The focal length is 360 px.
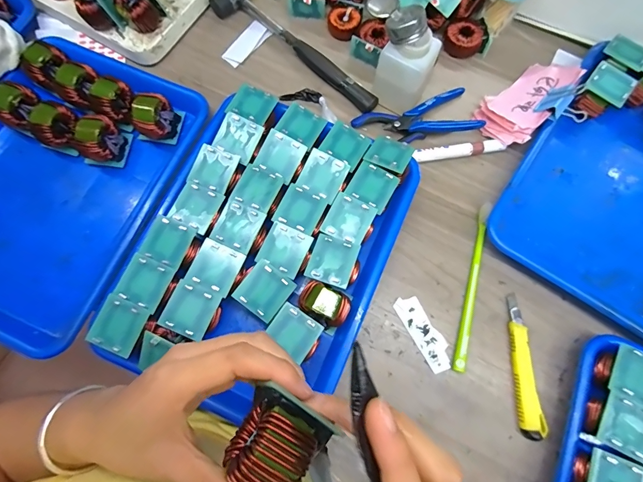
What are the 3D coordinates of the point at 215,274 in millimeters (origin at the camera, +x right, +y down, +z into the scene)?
(-106, 33, 354)

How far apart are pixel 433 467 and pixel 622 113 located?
0.539 m

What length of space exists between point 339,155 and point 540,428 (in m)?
0.341

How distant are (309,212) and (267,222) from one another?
0.146ft

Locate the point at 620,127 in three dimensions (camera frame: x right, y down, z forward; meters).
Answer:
(0.384, -0.146, 0.457)

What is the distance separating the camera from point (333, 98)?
0.466m

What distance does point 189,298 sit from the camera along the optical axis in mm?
345

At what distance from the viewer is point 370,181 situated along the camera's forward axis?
1.246ft

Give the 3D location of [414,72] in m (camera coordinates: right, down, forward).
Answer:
(0.102, -0.185, 0.392)

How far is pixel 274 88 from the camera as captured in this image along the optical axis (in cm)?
47.7

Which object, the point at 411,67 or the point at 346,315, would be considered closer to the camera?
the point at 346,315

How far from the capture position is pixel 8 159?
43.2 cm

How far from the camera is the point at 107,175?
43.0cm

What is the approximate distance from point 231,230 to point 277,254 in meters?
0.055

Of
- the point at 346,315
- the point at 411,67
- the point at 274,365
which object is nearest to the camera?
the point at 274,365

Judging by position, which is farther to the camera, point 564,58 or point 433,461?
point 564,58

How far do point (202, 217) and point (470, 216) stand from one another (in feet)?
1.008

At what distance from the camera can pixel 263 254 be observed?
1.178 feet

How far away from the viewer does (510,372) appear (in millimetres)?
373

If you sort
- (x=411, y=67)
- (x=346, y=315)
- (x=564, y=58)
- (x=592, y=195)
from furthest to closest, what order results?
(x=564, y=58) → (x=592, y=195) → (x=411, y=67) → (x=346, y=315)

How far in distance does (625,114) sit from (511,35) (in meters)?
0.181

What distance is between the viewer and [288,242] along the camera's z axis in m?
0.360

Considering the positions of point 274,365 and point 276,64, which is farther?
point 276,64
